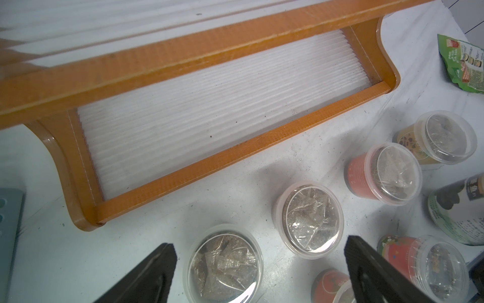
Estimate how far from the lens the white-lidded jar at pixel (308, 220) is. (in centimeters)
About 19.2 cm.
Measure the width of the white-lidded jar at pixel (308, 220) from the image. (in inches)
Around 3.1 in across.
